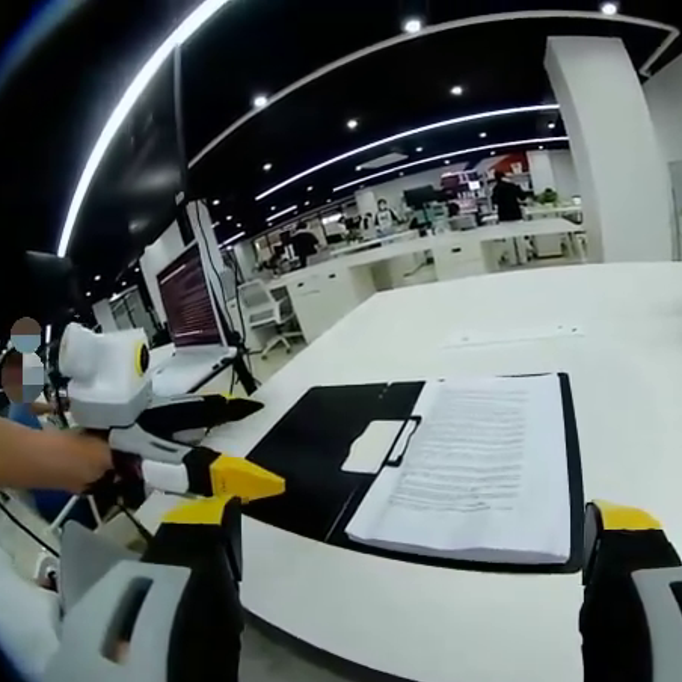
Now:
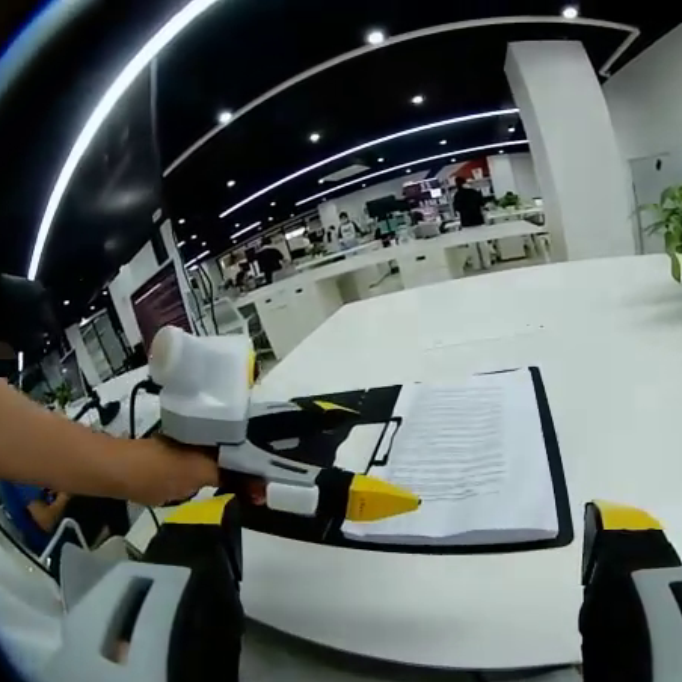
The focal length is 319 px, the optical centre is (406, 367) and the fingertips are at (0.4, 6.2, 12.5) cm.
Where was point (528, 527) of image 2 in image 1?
[539, 549]
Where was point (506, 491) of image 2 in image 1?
[520, 507]
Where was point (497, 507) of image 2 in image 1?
[508, 524]
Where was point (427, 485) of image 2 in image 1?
[439, 492]
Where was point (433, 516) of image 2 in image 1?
[442, 527]
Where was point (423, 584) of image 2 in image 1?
[426, 597]
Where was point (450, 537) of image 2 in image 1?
[457, 551]
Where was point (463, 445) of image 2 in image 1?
[481, 453]
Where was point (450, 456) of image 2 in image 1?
[465, 463]
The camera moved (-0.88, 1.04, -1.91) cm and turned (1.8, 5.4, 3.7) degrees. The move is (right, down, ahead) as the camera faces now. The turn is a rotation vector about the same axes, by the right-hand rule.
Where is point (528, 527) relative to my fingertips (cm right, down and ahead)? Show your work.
Same point in image 1: (539, 549)
Lens distortion: too large to triangulate
Depth ≈ 24.3 cm
Right of the camera ≈ 10.8 cm
Down from the camera ≈ 14.1 cm
Offset = (right, down, depth) - fingertips = (10.8, 14.1, 24.3) - (0.4, 6.2, 12.5) = (10.4, 7.9, 11.8) cm
Would closing now pinch that exact spot? no
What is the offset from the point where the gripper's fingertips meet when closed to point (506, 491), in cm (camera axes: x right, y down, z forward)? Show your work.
Same point in image 1: (520, 507)
Lens distortion: too large to triangulate
Depth ≈ 28.8 cm
Right of the camera ≈ 9.8 cm
Down from the camera ≈ 12.2 cm
Offset = (right, down, depth) - fingertips = (9.8, 12.2, 28.8) - (0.4, 6.2, 12.5) = (9.4, 6.0, 16.3) cm
Would closing now pinch that exact spot? no
